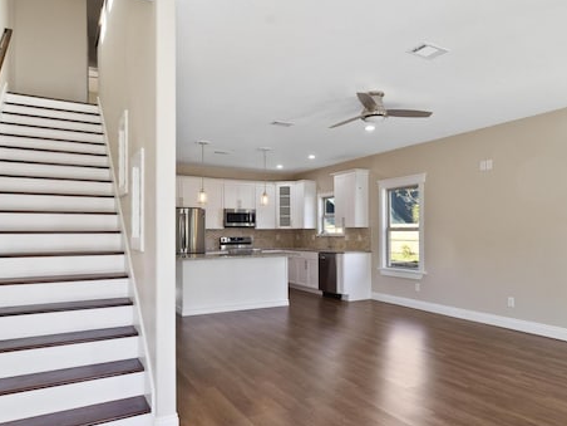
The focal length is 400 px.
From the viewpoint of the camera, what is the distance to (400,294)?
6.65m

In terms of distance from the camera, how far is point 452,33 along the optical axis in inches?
114

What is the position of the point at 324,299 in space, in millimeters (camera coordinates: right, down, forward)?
(753, 1593, 7226)

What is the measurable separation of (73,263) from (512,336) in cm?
478

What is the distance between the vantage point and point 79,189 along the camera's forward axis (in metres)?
4.24

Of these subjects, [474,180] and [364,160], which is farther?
[364,160]

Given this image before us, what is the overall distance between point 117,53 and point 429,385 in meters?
4.35

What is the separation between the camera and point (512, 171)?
504 centimetres

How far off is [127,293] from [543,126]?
4.93 meters

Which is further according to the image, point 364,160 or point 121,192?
point 364,160

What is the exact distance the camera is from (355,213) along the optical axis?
7350 millimetres

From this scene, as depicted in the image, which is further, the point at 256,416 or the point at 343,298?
the point at 343,298

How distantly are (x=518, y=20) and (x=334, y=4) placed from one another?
129 cm

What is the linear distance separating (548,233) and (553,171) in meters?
0.72

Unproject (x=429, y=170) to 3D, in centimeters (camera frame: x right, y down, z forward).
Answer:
(230, -66, 621)

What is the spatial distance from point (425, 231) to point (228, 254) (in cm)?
318

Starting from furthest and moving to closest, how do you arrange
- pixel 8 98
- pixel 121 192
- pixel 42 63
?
pixel 42 63, pixel 8 98, pixel 121 192

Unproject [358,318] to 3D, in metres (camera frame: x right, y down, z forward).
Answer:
(1.08, 1.53, 5.67)

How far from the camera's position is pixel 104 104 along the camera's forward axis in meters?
5.19

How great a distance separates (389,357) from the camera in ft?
12.7

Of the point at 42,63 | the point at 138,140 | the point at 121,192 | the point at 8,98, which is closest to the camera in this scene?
the point at 138,140

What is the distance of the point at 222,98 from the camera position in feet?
14.4

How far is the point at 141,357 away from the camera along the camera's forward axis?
9.07 feet
